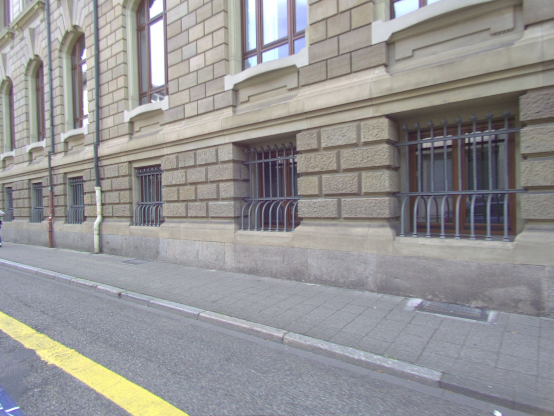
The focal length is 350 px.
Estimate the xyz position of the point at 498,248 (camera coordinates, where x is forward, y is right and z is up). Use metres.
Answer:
(4.44, 2.74, -0.49)

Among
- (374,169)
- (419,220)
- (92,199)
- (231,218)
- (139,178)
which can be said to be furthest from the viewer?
(92,199)

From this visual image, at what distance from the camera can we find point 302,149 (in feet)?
23.3

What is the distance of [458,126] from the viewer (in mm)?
5445

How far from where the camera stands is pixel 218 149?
24.6ft

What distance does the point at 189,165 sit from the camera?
26.3ft

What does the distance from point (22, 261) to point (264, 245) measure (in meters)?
8.08

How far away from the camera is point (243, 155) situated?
7473mm

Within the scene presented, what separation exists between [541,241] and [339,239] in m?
2.55

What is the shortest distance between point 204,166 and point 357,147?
3.69 m

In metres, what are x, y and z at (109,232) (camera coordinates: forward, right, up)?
(10.13, -5.02, -0.72)

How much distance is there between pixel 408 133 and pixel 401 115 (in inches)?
12.4

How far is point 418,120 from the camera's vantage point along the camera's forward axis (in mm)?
5597

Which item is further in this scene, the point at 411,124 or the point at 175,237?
the point at 175,237

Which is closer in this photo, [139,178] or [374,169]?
[374,169]

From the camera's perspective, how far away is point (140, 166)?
9.46 meters

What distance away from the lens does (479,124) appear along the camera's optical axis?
529 centimetres

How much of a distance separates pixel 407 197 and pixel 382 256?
1.10 metres

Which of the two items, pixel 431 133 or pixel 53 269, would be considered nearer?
pixel 431 133

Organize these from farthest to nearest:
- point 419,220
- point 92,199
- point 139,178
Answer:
point 92,199
point 139,178
point 419,220

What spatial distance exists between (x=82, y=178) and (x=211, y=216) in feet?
23.3

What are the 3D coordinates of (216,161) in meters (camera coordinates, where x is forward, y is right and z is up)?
(7.49, -1.32, 0.99)

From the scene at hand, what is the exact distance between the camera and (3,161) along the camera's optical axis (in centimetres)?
1627
